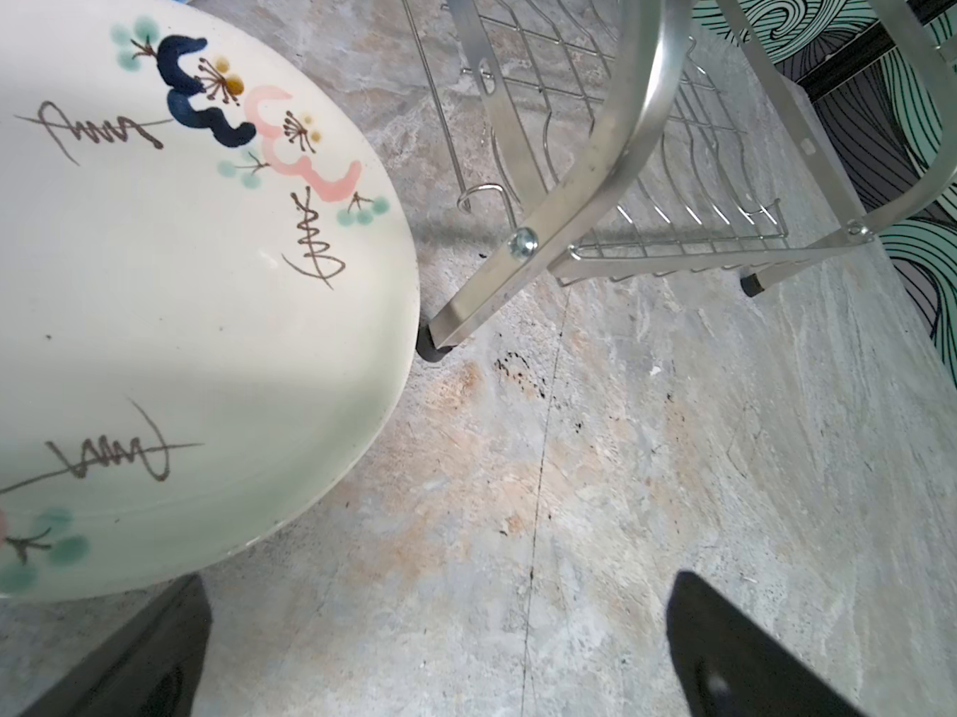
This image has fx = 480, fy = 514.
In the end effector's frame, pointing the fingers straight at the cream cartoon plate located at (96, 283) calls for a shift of 0.110m to the left and 0.028m up.
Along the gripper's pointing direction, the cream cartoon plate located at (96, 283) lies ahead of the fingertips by 0.084m.
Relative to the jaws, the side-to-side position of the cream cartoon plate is 0.110m to the left.
